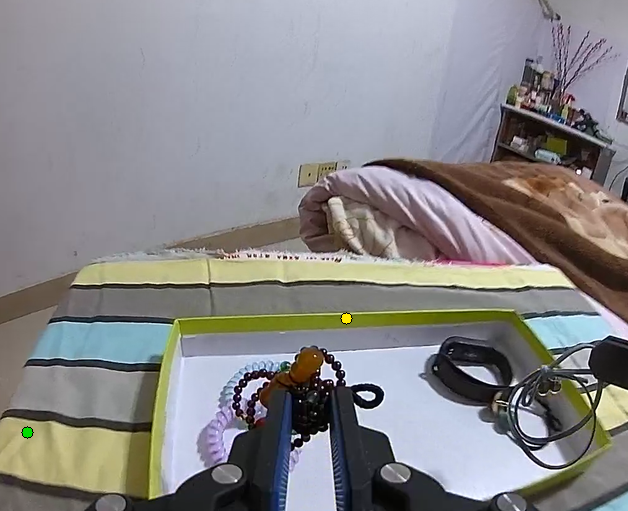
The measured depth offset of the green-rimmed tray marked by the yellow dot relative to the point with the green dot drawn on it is 0.099 m.
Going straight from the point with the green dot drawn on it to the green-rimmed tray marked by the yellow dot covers 0.236 m.
